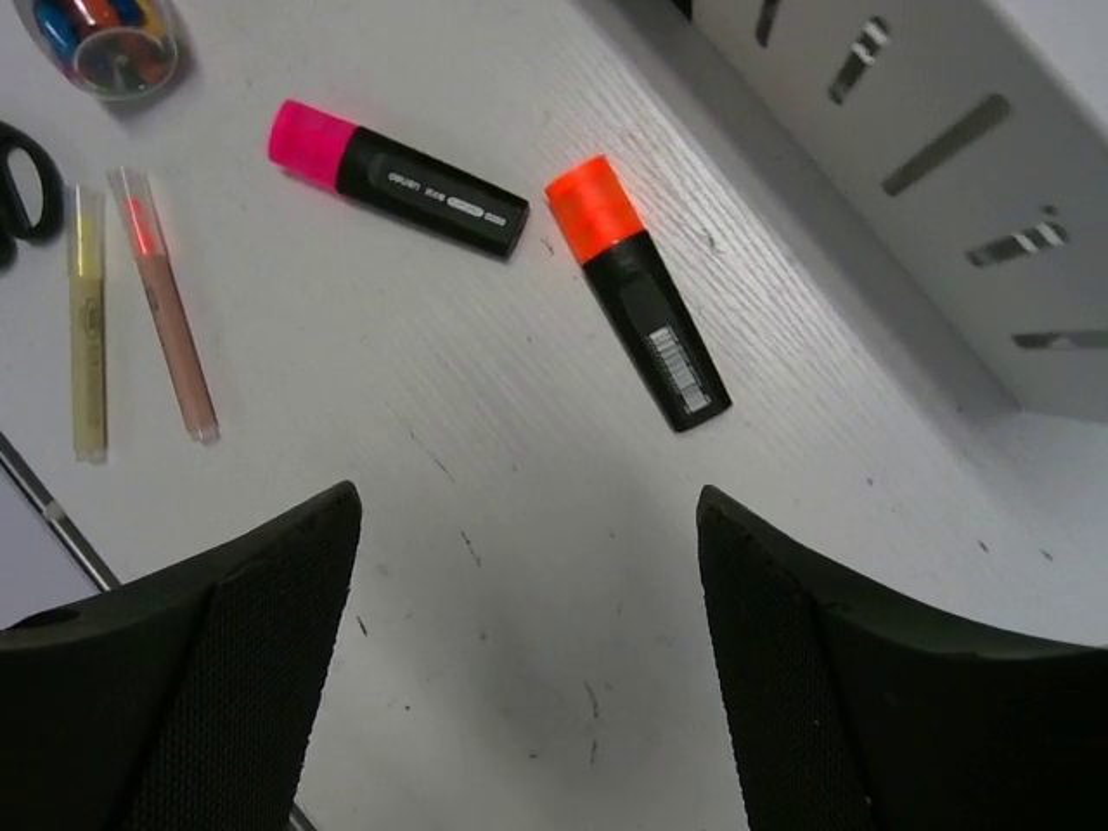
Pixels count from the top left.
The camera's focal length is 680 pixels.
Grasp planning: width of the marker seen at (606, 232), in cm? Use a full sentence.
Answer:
The real-world width of the marker seen at (606, 232) is close to 2.6 cm.
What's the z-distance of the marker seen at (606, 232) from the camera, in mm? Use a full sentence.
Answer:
From the viewpoint of this photo, the marker seen at (606, 232) is 246 mm away.
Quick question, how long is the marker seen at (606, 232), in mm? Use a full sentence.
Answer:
Measured end to end, the marker seen at (606, 232) is approximately 104 mm.
